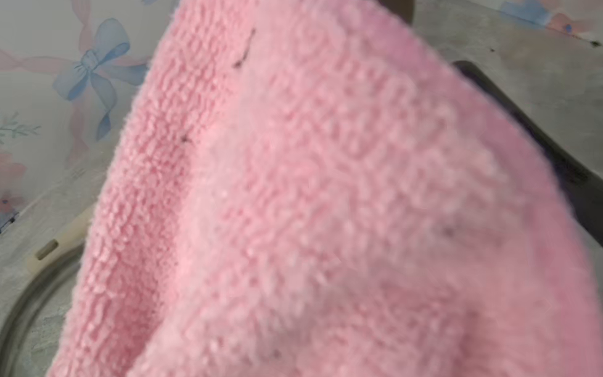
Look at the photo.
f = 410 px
The spot at column 529, row 12 sits 549 millimetres from the camera.
The spot at column 178, row 95 and the spot at column 419, row 145 sit about 45 millimetres from each other.
The spot at column 237, row 34 has a depth from the camera of 75 millimetres.
The range from the camera to the spot at column 30, row 115 is 580 millimetres.
The camera's distance to the spot at column 419, row 145 comes out to 61 millimetres.
The vector from the spot at column 529, row 12 to the spot at column 25, row 182 has a length of 743 millimetres.
The depth of the spot at column 178, row 95 is 80 millimetres.
